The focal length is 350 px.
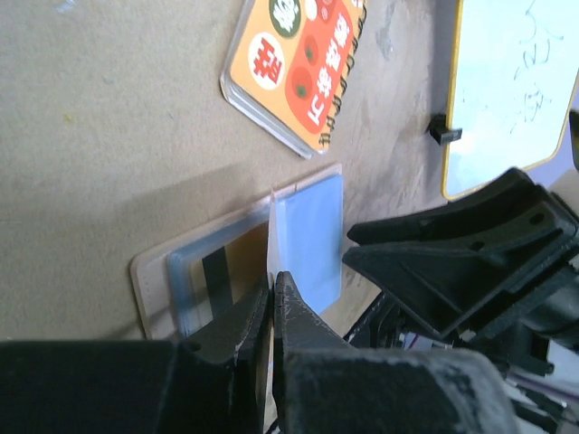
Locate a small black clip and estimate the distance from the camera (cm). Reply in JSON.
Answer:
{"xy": [444, 131], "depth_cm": 39.6}

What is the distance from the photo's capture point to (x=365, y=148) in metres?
0.280

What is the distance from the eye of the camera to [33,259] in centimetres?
9.9

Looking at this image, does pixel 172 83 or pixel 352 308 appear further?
pixel 352 308

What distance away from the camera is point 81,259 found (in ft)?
0.362

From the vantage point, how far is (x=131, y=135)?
0.117m

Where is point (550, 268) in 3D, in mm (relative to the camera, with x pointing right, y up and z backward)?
(141, -27, -191)

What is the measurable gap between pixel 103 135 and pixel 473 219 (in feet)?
0.724

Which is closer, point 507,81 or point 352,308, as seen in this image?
point 352,308

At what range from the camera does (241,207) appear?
0.170m

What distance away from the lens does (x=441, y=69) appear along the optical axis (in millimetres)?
422

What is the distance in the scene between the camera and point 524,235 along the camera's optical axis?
186mm

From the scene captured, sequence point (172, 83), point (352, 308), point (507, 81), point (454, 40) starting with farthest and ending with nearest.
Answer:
1. point (507, 81)
2. point (454, 40)
3. point (352, 308)
4. point (172, 83)

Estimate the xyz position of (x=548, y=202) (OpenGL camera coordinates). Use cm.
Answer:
(14.8, 1.0, -20.2)

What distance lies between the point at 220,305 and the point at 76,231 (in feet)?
0.237

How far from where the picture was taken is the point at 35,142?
9.4cm

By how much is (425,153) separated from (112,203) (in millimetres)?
398

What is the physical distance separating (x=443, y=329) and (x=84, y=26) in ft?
0.784
